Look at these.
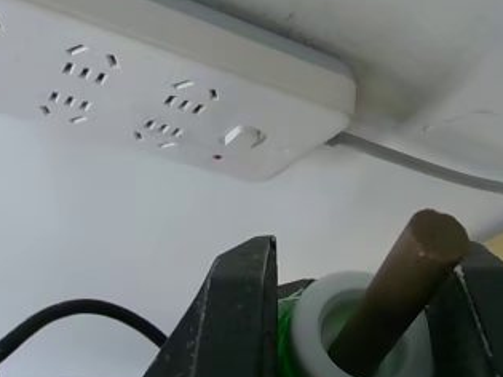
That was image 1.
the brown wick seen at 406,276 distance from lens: 0.069 m.
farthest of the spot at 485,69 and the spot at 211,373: The spot at 485,69.
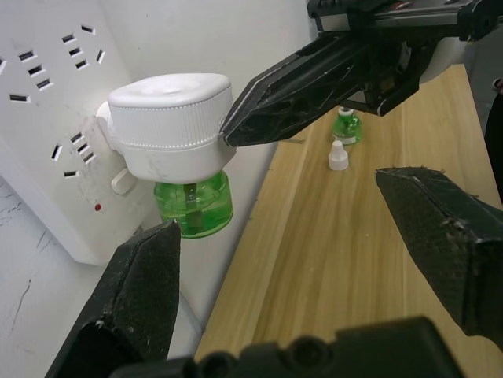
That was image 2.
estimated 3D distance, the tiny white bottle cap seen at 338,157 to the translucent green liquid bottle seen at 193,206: 0.261 m.
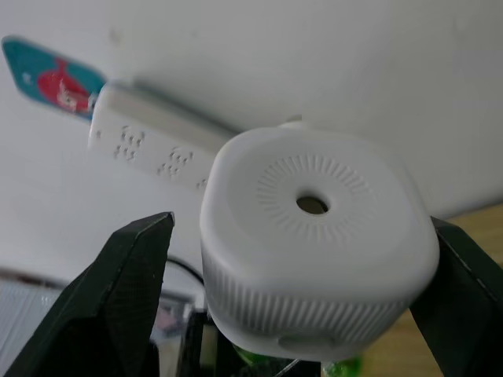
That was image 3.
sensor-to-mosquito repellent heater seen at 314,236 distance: 0.068 m.
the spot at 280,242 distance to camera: 0.066 m.
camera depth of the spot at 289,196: 0.076 m.
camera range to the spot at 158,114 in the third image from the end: 0.262 m.
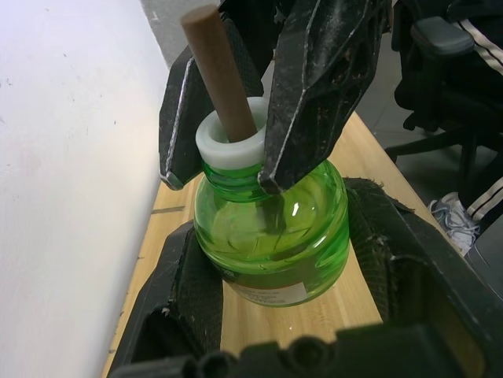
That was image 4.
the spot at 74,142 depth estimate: 0.312 m.
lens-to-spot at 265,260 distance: 0.072 m.
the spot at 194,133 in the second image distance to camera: 0.127 m.
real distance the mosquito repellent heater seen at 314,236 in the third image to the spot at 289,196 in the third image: 0.013 m.
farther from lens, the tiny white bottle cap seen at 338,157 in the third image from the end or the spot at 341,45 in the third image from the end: The tiny white bottle cap seen at 338,157 in the third image from the end.
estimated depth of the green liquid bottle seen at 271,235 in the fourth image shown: 0.071 m.
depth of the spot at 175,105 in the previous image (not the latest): 0.265 m.
